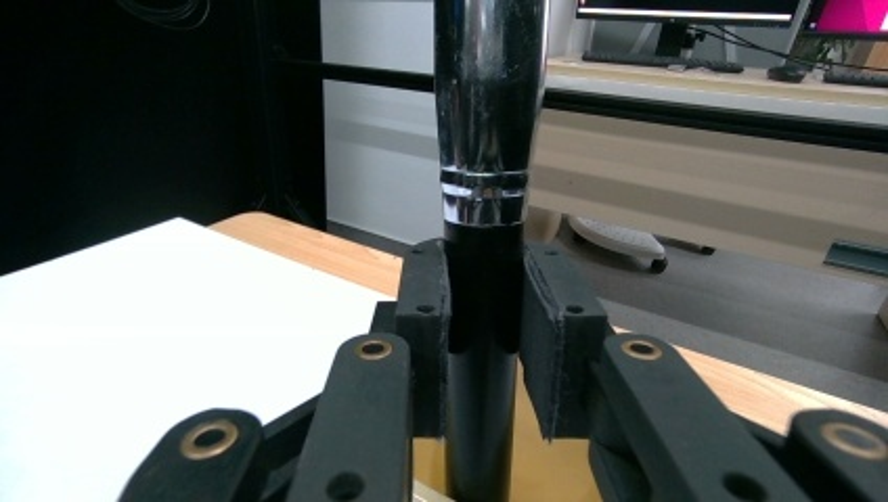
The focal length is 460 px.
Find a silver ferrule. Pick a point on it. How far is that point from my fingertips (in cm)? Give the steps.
Where the fingertips would meet: pixel (479, 276), depth ≈ 11.2 cm
Silver ferrule: pixel (489, 30), depth ≈ 7.6 cm
Ahead = object depth - fingertip depth = 7.6 - 11.2 = -3.6 cm
Right of the fingertips ≈ -0.1 cm
Down from the fingertips ≈ -4.4 cm
Straight-line distance = sqrt(ahead^2 + right^2 + down^2) = sqrt((-3.6)^2 + (-0.1)^2 + (-4.4)^2) = 5.7 cm
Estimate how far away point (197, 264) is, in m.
0.42
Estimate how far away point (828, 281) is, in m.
1.73
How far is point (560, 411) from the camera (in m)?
0.08
